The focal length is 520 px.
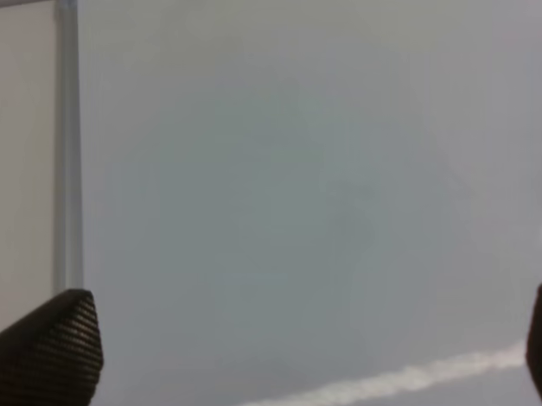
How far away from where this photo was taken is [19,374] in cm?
9.4

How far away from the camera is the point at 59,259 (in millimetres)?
425

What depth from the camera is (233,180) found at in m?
0.445

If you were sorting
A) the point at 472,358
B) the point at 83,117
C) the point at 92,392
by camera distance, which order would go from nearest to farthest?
the point at 92,392 → the point at 472,358 → the point at 83,117

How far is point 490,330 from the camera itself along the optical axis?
387mm

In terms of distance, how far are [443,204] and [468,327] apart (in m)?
0.100

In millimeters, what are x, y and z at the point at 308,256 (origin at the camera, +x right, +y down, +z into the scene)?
(30, 42, 415)

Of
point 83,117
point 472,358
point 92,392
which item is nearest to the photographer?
point 92,392

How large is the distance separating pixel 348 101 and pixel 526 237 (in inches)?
7.32

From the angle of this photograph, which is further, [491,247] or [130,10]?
[130,10]

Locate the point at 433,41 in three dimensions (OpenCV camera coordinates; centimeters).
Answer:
(15.3, -15.2, 49.7)

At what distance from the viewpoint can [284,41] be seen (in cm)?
50.5

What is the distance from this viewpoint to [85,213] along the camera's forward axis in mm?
441

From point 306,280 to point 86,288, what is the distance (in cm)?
17.2

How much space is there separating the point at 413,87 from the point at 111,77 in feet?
0.912

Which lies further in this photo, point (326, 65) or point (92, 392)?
point (326, 65)

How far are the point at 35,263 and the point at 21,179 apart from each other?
81 mm

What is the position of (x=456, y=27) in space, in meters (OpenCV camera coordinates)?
(0.177, -0.167, 0.504)

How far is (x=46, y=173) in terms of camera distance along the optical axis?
1.509 feet

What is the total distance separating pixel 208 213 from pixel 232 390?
14.0 cm

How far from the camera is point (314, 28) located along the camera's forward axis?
51.0 cm

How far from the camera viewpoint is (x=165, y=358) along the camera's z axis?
0.386 metres
